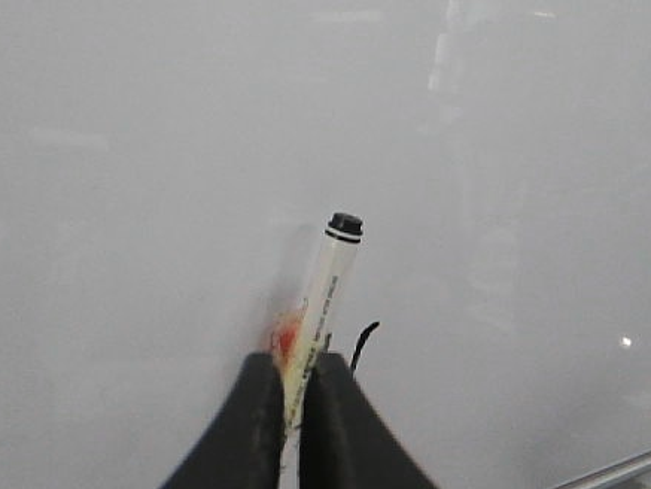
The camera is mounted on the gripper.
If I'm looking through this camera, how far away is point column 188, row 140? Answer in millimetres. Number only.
268
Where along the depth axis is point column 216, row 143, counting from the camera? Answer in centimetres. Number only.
27.6
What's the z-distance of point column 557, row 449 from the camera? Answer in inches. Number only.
21.8
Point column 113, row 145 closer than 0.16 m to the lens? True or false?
false
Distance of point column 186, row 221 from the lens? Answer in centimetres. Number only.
27.9
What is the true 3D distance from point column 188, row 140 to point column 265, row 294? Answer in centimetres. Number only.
8.1
